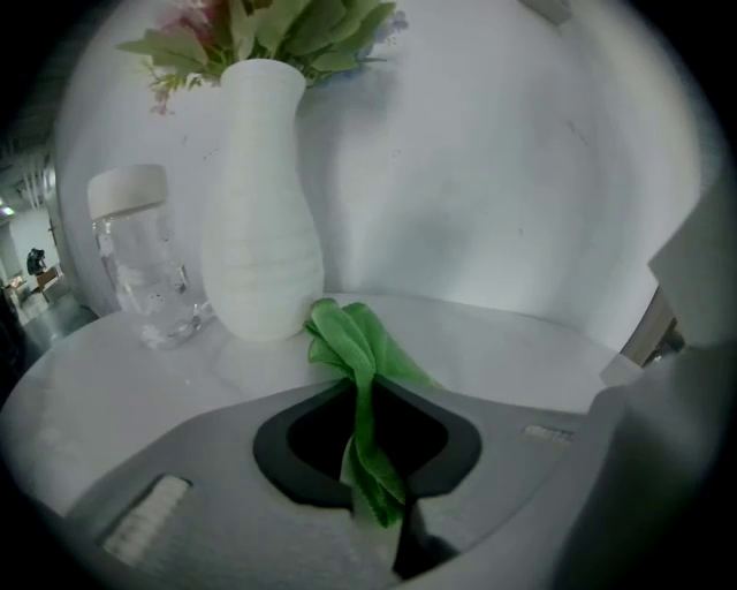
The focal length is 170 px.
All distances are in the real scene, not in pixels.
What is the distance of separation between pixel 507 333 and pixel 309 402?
24.8 centimetres

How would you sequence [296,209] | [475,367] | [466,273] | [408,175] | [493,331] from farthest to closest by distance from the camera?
1. [466,273]
2. [493,331]
3. [408,175]
4. [475,367]
5. [296,209]

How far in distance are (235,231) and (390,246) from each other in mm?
164

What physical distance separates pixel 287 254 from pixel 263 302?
3.9 centimetres

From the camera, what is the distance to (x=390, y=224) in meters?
0.196

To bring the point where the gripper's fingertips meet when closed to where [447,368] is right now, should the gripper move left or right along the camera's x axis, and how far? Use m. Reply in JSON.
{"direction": "right", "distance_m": 0.066}

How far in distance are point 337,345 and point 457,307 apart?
195mm

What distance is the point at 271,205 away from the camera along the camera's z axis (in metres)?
0.098

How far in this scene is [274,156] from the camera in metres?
0.087

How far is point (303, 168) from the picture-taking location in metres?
0.169

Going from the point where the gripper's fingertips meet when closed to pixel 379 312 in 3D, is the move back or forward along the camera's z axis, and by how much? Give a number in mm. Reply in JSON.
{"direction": "forward", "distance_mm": 91}

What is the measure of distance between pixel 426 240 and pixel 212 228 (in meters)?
0.210

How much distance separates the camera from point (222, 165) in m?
0.074

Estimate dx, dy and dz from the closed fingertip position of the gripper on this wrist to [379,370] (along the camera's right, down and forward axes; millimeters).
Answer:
(2, 1, 6)

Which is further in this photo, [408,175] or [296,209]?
[408,175]

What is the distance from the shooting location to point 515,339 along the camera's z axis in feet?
0.601

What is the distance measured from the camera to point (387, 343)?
0.417 ft

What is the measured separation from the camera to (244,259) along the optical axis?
0.100 meters

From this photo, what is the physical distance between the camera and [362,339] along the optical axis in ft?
0.375

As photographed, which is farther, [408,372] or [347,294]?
[347,294]

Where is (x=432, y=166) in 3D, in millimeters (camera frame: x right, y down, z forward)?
(73, -139, 160)

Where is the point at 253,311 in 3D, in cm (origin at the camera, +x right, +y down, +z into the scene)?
(-8.3, 1.4, 11.6)

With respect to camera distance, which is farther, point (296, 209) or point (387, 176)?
point (387, 176)

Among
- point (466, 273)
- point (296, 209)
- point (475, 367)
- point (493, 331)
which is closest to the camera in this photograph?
point (296, 209)

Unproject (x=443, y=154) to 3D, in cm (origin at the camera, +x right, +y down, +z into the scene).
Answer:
(8.6, -15.1, 15.2)

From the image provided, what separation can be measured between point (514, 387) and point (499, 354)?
0.142 feet

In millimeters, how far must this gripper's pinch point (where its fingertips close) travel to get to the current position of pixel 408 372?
26
